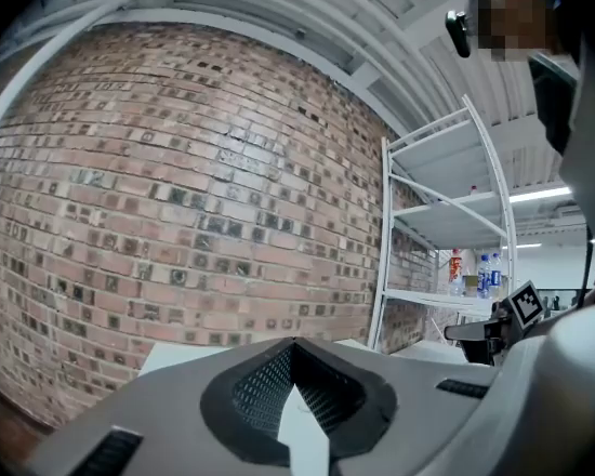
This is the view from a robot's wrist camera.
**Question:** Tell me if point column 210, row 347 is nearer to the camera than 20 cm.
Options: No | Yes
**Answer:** No

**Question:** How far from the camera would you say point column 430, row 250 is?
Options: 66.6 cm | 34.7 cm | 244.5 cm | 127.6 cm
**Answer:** 127.6 cm

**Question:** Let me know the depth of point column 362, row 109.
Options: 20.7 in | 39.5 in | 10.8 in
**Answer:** 39.5 in

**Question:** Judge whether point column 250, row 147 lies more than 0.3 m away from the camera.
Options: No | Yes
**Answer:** Yes

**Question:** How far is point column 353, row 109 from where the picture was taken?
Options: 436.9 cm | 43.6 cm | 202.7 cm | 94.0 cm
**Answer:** 94.0 cm

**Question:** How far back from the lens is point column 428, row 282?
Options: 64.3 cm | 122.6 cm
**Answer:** 122.6 cm

